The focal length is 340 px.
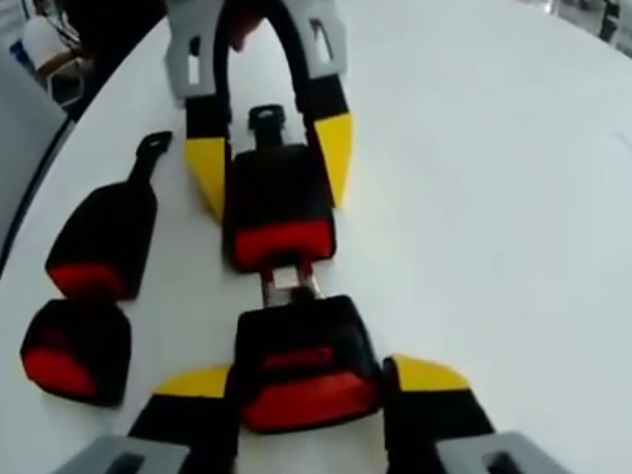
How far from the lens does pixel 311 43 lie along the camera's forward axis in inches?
5.94

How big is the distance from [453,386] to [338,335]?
1.73 inches

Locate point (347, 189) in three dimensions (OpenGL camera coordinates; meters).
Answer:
(0.019, 0.028, -0.196)

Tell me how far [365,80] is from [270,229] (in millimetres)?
224

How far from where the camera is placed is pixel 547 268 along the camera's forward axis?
5.95 inches

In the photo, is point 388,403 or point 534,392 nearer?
point 388,403

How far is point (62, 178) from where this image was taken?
0.226m

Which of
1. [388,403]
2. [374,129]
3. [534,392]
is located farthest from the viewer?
[374,129]

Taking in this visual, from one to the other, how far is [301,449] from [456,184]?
6.69 inches

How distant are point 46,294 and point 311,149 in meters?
0.183

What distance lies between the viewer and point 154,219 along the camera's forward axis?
0.599 ft

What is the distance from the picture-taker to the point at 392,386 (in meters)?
0.090

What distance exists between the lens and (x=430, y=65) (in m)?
0.321

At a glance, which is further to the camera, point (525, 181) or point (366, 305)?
point (525, 181)

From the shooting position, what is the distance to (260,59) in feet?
1.141

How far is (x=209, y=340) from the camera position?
0.138 m

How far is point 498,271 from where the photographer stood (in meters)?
0.154

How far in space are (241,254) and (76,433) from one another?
120 mm

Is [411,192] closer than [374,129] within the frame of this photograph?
Yes

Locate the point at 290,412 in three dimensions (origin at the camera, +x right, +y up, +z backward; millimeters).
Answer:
(-7, -57, -96)

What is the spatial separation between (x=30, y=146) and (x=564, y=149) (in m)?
0.499

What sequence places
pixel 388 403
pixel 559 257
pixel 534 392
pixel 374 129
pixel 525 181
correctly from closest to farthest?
pixel 388 403
pixel 534 392
pixel 559 257
pixel 525 181
pixel 374 129

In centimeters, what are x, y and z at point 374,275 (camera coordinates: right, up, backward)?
(2.8, -1.8, -15.8)
